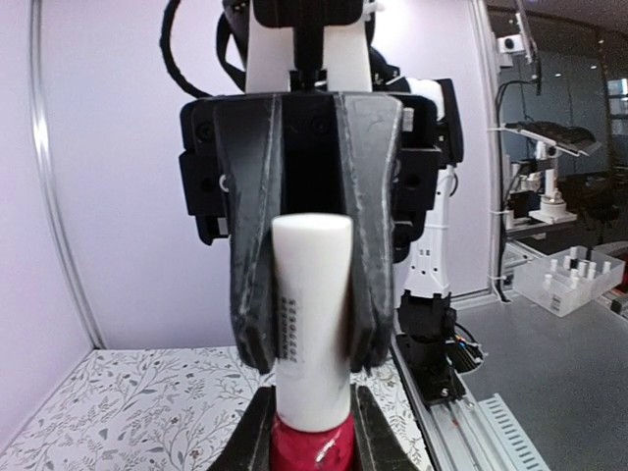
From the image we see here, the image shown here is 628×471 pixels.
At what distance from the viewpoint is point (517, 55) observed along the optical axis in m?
0.552

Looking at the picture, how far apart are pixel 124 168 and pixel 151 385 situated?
456 mm

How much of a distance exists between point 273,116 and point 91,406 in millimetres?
674

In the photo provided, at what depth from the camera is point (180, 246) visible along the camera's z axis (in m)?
0.688

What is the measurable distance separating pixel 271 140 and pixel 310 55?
4.6cm

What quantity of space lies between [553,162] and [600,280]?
31.2 cm

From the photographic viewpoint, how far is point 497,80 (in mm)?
586

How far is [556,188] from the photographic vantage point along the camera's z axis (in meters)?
1.063

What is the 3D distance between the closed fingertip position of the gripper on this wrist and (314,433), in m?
0.034

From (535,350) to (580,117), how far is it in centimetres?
409.6

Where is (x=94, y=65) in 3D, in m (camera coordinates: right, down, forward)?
(-0.487, -0.374, 0.583)

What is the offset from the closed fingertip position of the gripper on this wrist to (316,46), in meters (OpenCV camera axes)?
(0.002, -0.115, 0.009)

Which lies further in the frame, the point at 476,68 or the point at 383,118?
the point at 476,68

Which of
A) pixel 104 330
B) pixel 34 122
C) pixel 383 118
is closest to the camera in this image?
pixel 383 118

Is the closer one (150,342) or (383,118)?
(383,118)

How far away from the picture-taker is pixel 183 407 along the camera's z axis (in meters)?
0.493

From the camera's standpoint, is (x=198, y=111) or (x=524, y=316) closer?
(x=198, y=111)

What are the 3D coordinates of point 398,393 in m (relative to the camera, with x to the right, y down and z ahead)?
(0.139, 0.257, 0.473)

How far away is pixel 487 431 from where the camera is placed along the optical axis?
355mm

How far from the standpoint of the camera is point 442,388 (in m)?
0.452

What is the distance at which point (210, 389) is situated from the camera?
54.2 cm

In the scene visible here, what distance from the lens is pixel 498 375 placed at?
1.490ft

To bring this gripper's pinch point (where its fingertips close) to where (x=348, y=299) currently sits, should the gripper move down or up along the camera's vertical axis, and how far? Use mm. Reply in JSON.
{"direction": "up", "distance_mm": 39}

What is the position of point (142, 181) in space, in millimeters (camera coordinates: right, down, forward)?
(-360, -107, 652)

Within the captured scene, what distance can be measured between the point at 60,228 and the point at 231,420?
23.79 inches

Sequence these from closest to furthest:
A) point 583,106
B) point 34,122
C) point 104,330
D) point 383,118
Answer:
point 383,118 → point 34,122 → point 104,330 → point 583,106

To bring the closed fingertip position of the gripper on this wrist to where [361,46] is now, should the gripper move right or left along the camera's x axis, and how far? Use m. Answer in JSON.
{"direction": "right", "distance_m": 0.021}
